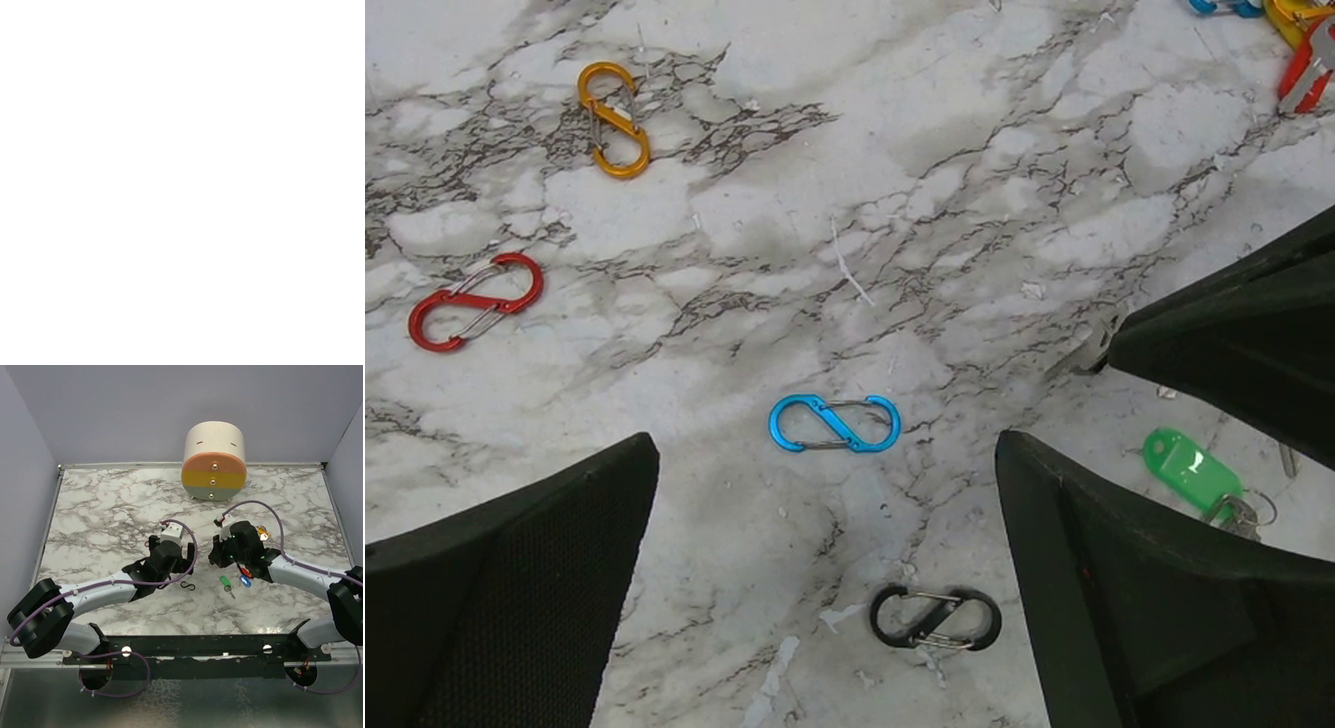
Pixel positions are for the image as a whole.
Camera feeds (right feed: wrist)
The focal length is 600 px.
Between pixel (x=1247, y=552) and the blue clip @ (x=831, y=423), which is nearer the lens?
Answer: pixel (x=1247, y=552)
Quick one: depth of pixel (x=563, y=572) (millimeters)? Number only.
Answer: 99
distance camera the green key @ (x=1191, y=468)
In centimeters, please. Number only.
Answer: 25.3
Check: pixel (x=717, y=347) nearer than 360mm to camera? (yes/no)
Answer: Yes
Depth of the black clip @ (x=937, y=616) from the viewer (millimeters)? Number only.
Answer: 228
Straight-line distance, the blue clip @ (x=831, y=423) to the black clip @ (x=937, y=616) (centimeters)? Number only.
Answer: 8.4
